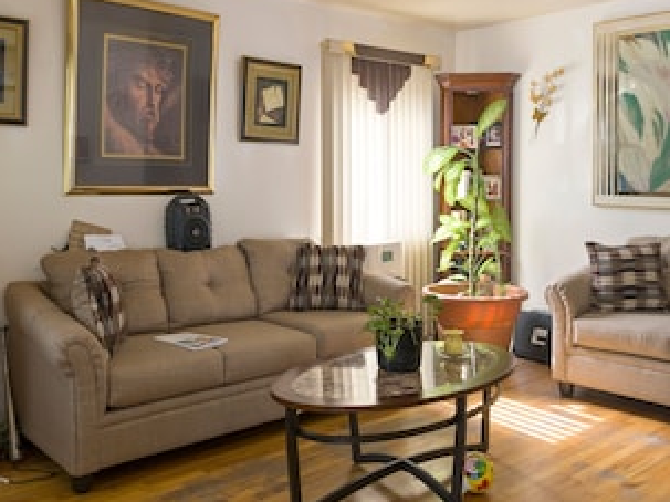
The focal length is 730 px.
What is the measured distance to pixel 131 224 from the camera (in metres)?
4.21

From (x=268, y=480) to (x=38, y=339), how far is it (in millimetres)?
1174

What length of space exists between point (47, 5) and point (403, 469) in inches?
115

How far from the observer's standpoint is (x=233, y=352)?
3.55 m

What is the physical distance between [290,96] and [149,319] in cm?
188

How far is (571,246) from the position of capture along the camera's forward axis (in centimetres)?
542

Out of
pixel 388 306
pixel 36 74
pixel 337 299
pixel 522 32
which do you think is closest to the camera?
pixel 388 306

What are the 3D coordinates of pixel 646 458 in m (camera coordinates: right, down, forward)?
(1.46, 0.97, 3.55)

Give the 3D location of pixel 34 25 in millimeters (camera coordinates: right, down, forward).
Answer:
(-1575, -1182, 3723)

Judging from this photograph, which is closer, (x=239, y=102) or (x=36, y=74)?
(x=36, y=74)

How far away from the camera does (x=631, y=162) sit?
5002mm

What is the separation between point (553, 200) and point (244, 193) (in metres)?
2.34

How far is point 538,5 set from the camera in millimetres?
5113

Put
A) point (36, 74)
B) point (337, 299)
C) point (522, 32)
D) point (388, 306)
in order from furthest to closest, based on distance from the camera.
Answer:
point (522, 32) > point (337, 299) > point (36, 74) > point (388, 306)

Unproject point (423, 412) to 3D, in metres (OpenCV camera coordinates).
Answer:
(0.47, 0.86, 4.04)

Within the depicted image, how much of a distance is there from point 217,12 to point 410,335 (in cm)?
255

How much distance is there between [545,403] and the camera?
4.36 metres

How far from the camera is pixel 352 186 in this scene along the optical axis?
17.4ft

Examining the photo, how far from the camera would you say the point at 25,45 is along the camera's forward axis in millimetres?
3675

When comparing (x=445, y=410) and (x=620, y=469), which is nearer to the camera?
(x=620, y=469)

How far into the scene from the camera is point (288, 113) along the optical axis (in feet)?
16.0

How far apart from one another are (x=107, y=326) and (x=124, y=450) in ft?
1.86
